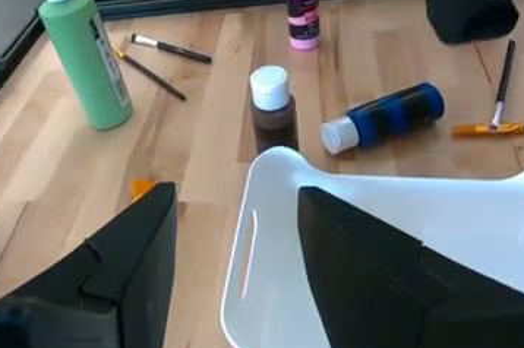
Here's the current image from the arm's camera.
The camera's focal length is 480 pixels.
Suppose the picture is rotated 360 degrees. Which side of the gripper would the green bottle seen at x=81, y=51 then be on, left or right?
Left.

If I poke the green bottle seen at x=81, y=51 on its left side, will it slide toward the centre of the photo?
Yes.

